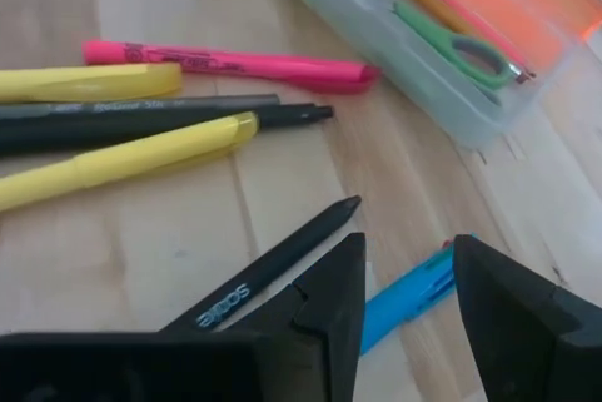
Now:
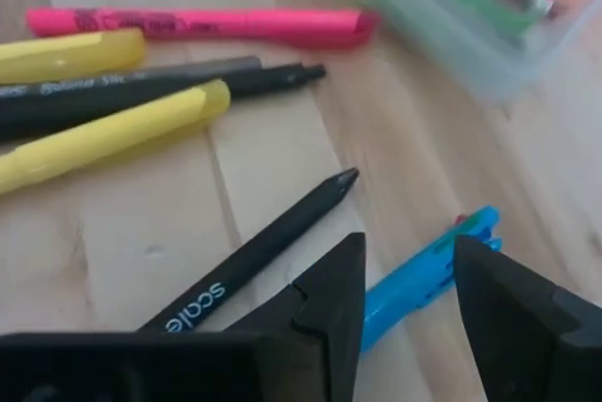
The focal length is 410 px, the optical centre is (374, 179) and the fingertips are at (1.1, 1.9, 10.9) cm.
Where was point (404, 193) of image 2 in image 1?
[398, 220]
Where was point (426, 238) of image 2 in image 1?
[416, 259]
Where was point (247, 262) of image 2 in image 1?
[267, 268]
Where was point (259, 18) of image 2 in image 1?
[279, 63]
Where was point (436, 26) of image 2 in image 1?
[429, 82]
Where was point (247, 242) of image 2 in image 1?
[266, 251]
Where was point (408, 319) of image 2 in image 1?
[400, 329]
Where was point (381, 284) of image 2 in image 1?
[377, 297]
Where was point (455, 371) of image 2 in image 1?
[439, 378]
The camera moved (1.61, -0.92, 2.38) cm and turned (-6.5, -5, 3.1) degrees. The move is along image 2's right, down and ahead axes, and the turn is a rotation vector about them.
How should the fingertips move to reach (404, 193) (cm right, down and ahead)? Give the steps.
Match in image 1: (398, 220)
Lens distortion: small
With the camera's turn undone = (398, 220) rotated by (6.5, 5, -3.1) degrees = (435, 171)
Disparity in x = 435 - 404 = 31 px
Pixels from centre = 435 - 374 = 61 px
Depth = (focal length * move right - pixels from centre * move ahead) / disparity = (410 * 1.61 - 61 * 2.38) / 31 = (660.1 - 145.18) / 31 = 514.92 / 31 = 16.6 cm
Right of the camera = (x - centre x) * depth / focal length = (404 - 374) * 16.6 / 410 = 1.2 cm
Down from the camera = (y - centre y) * depth / focal length = (193 - 179) * 16.6 / 410 = 0.6 cm
From the fingertips = (right, down, depth) - fingertips = (1.2, 0.6, 16.6) - (1.1, 1.9, 10.9) = (0.1, -1.3, 5.7) cm
Between the fingers? no
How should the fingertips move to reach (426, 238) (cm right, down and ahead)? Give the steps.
Match in image 1: (416, 259)
Lens distortion: small
With the camera's turn undone = (416, 259) rotated by (6.5, 5, -3.1) degrees = (455, 209)
Disparity in x = 455 - 426 = 29 px
Pixels from centre = 455 - 374 = 81 px
Depth = (focal length * move right - pixels from centre * move ahead) / disparity = (410 * 1.61 - 81 * 2.38) / 29 = (660.1 - 192.78) / 29 = 467.32 / 29 = 16.1 cm
Right of the camera = (x - centre x) * depth / focal length = (426 - 374) * 16.1 / 410 = 2.0 cm
Down from the camera = (y - centre y) * depth / focal length = (238 - 179) * 16.1 / 410 = 2.3 cm
From the fingertips = (right, down, depth) - fingertips = (2.0, 2.3, 16.1) - (1.1, 1.9, 10.9) = (0.9, 0.4, 5.2) cm
Between the fingers? no
